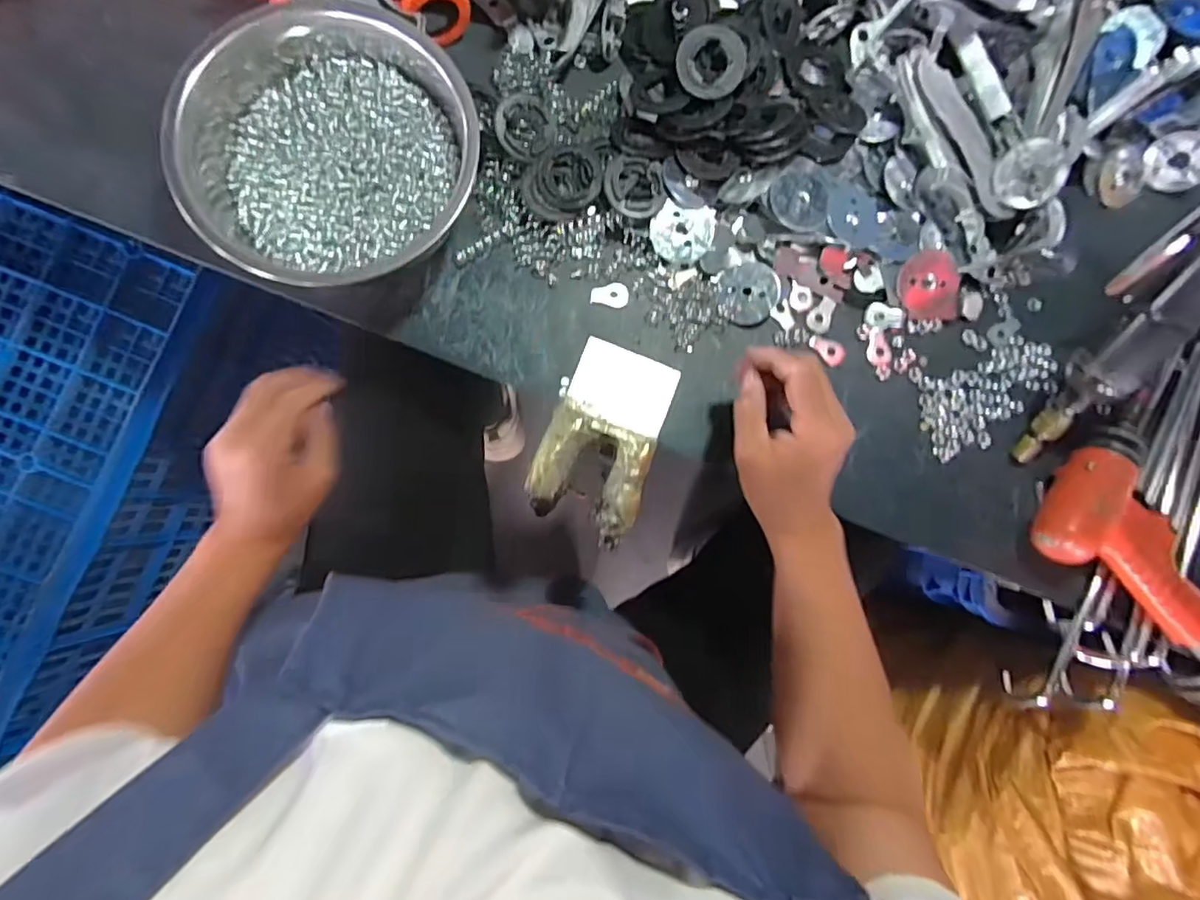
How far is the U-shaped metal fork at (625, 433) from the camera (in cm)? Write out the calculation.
Edges: (672, 367), (601, 546)
Physical size ≈ 13.8 cm
Size in pixels = √((672 - 601)² + (546 - 367)²) = 193 px
Focal length ≈ 580 px
Distance from the camera = focal length · physical size / size in pixels = 580 · 13.8 / 193 = 41.5 cm
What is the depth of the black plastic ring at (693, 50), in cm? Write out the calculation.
Edges: (711, 23), (711, 100)
Physical size ≈ 5.6 cm
Size in pixels = 100 - 23 = 77 px
Distance from the camera = focal length · physical size / size in pixels = 580 · 5.6 / 77 = 42.2 cm
